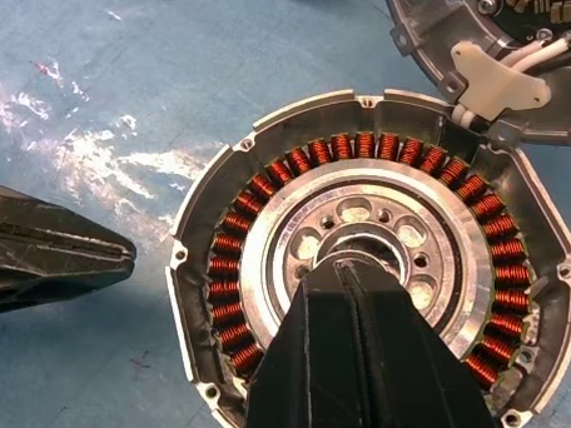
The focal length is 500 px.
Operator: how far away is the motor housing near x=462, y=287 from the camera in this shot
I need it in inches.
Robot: 4.5 in.
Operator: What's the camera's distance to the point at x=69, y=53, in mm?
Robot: 206 mm.
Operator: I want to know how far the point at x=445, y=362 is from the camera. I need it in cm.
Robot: 6.8 cm.
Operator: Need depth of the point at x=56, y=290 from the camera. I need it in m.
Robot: 0.120 m.
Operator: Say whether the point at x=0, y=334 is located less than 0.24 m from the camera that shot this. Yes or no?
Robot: Yes.
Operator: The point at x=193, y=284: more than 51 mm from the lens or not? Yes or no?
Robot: Yes.
